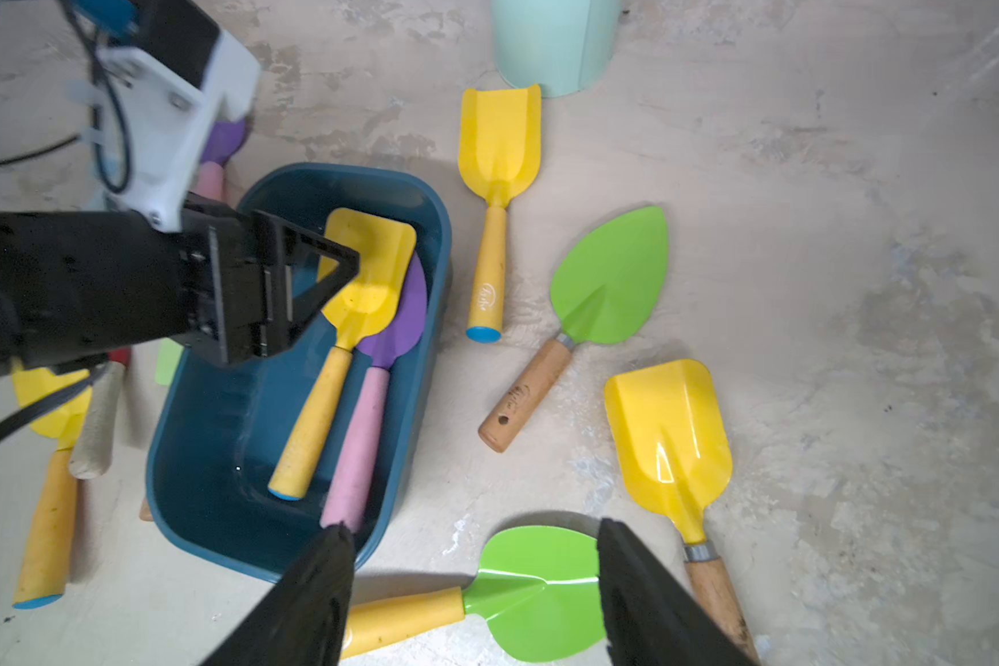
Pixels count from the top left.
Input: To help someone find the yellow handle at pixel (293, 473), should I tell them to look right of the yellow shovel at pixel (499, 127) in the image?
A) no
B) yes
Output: A)
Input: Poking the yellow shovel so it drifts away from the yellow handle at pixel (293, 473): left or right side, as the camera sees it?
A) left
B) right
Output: A)
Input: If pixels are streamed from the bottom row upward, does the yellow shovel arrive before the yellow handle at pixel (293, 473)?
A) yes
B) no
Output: B)
